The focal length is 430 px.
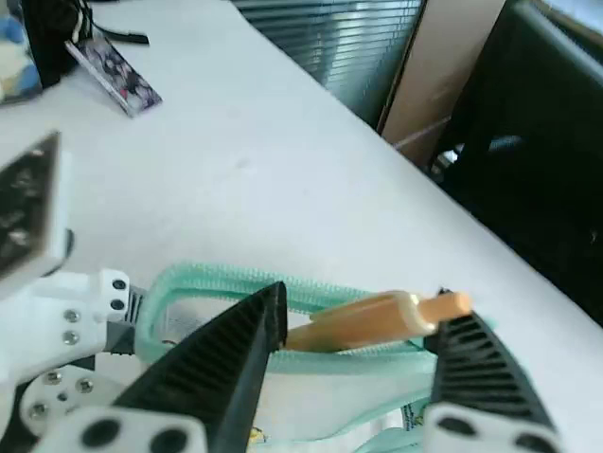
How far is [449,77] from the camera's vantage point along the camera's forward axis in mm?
1276

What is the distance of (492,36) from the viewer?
128.5 cm

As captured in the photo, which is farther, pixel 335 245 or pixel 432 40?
pixel 432 40

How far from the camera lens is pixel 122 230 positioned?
378mm

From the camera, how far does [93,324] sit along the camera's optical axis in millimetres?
168

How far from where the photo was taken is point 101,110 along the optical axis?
1.535 feet

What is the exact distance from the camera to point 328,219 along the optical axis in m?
0.453

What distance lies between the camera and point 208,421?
80 millimetres

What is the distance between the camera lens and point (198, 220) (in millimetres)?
406

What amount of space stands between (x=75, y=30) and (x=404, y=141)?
3.497ft

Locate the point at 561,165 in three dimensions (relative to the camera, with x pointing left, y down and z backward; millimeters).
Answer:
(-322, -75, -522)

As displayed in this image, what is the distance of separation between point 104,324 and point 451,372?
0.137 meters

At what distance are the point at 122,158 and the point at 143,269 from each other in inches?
5.31

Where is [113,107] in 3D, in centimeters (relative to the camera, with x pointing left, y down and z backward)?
(20.7, -13.1, -47.6)

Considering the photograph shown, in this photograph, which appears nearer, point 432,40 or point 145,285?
point 145,285

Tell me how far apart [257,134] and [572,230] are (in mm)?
431

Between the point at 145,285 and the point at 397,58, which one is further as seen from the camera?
the point at 397,58

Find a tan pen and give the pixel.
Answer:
(368,319)
